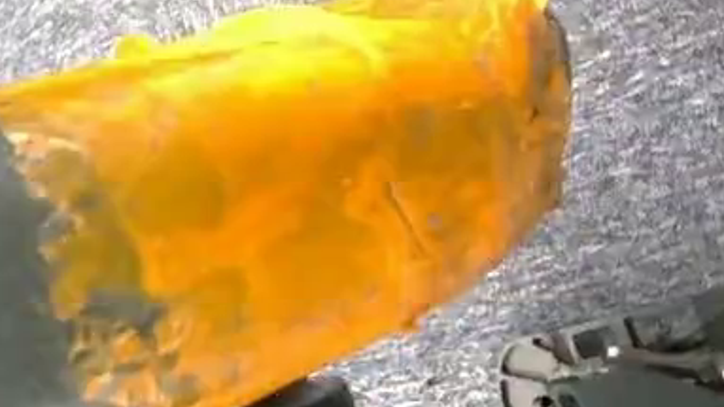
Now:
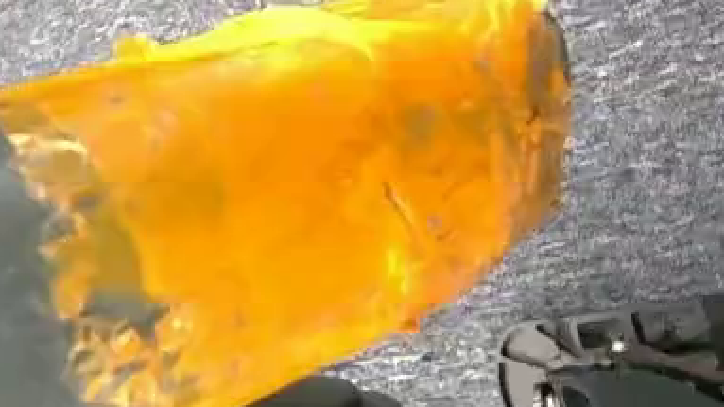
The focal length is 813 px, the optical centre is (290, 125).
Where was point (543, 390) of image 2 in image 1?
[543, 403]
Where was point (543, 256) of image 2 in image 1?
[534, 271]
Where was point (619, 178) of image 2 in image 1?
[600, 187]
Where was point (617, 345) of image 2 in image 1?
[611, 351]
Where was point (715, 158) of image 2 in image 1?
[691, 158]
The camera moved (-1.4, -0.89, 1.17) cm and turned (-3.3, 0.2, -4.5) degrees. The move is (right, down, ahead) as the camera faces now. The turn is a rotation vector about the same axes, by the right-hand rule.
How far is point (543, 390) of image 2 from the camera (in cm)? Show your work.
Same point in image 1: (543, 403)
Lens distortion: small
With the camera's turn undone = (543, 403) rotated by (3.3, -0.2, 4.5) degrees = (515, 370)
Shift in x = 515 - 543 = -28 px
Pixels from centre = 515 - 290 = 225 px
Depth = (focal length × move right - pixels from centre × move ahead) / shift = (813 × (-1.4) - 225 × 1.17) / (-28) = (-1138.2 - 263.25) / (-28) = -1401.45 / (-28) = 50.1 cm
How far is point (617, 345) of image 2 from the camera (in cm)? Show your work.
Same point in image 1: (611, 351)
Lens distortion: small
With the camera's turn undone = (611, 351) rotated by (3.3, -0.2, 4.5) degrees = (586, 325)
Shift in x = 586 - 617 = -31 px
Pixels from centre = 586 - 290 = 296 px
Depth = (focal length × move right - pixels from centre × move ahead) / shift = (813 × (-1.4) - 296 × 1.17) / (-31) = (-1138.2 - 346.32) / (-31) = -1484.52 / (-31) = 47.9 cm
